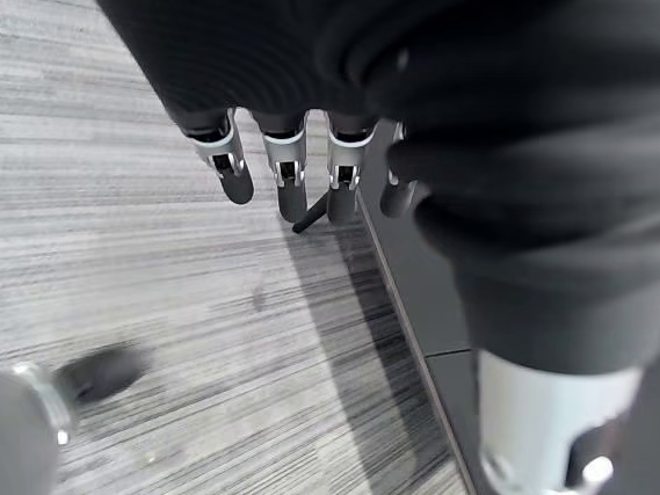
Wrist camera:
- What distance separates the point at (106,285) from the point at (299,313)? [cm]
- 33.4 cm
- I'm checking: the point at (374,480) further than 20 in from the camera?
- Yes
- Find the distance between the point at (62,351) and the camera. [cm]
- 48.9 cm
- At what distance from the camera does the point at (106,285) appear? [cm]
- 54.5 cm
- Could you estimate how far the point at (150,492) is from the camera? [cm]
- 48.8 cm
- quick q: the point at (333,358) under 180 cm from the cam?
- Yes
